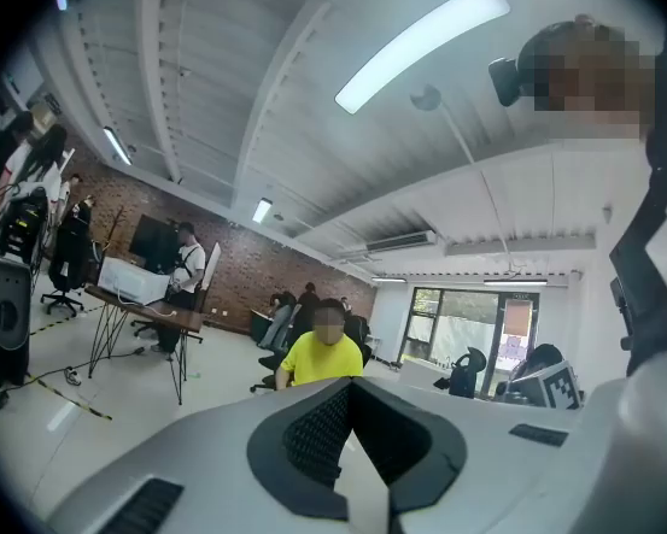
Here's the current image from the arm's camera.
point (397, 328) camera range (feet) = 17
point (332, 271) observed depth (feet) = 18
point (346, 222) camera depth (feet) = 12
